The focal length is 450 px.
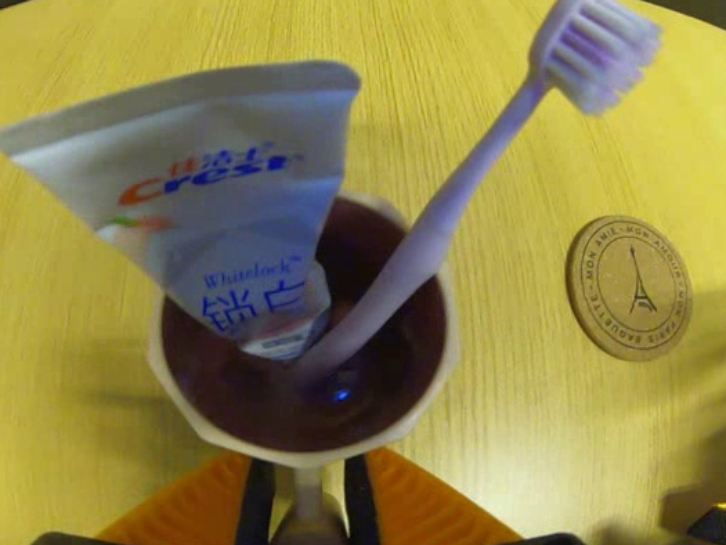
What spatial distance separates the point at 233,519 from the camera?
8.8 cm

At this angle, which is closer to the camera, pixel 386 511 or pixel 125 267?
pixel 386 511

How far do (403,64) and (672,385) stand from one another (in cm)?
27.3

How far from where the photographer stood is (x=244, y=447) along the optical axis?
9.8 cm

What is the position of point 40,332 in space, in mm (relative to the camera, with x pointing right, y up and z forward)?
(-162, -38, 180)

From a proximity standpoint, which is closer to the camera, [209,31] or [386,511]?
[386,511]

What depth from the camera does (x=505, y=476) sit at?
7.10 inches

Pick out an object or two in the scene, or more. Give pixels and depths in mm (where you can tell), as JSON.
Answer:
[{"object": "cup", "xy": [304, 349]}, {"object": "coaster", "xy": [631, 288], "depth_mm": 214}, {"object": "toothpaste", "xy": [206, 186], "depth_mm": 61}, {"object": "toothbrush", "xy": [481, 155]}]

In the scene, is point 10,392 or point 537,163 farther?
point 537,163

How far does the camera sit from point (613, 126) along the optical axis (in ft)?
0.828

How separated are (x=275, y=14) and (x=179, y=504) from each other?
325 mm

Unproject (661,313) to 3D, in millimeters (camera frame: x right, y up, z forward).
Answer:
(172, -29, 211)

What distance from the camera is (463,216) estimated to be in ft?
0.718

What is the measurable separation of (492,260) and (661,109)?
22.4 centimetres

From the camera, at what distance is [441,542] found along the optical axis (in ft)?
0.266

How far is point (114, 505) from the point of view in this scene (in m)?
0.158

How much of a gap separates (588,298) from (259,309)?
181 mm

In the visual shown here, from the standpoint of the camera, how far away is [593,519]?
0.174 m
